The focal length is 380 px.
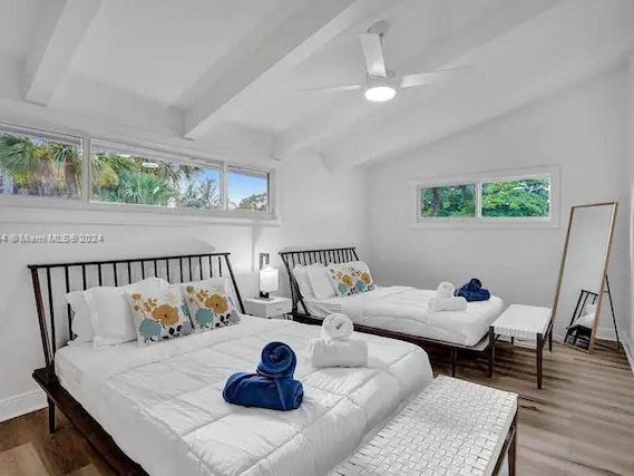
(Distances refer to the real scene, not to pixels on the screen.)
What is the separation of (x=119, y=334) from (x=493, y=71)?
13.4 ft

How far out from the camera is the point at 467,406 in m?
1.93

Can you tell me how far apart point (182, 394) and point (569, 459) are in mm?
2239

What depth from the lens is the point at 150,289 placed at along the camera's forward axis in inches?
113

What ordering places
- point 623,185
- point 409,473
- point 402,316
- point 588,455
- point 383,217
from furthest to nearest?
point 383,217 → point 623,185 → point 402,316 → point 588,455 → point 409,473

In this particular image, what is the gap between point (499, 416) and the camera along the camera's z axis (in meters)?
1.83

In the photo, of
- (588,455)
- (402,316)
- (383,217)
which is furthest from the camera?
(383,217)

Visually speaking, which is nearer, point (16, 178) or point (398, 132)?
point (16, 178)

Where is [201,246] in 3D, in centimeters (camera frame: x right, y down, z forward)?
(-116, 9, 377)

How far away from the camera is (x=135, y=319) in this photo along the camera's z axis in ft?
8.56

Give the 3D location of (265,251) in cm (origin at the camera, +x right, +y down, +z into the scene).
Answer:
(-61, 16, 449)

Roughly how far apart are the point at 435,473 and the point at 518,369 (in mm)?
2702

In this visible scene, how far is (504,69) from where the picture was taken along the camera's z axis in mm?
3836

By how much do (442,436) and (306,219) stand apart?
3.71 meters

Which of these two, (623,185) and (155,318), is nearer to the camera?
(155,318)

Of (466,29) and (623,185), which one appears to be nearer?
(466,29)

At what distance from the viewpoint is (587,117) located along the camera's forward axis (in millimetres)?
4530

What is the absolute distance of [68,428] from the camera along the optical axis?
2.53 meters

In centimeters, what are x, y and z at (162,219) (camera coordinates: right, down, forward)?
(-141, -17, 341)

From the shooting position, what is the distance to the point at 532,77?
4029mm

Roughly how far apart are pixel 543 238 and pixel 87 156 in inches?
199

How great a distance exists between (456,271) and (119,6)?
4873mm

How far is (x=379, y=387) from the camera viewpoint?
196 centimetres
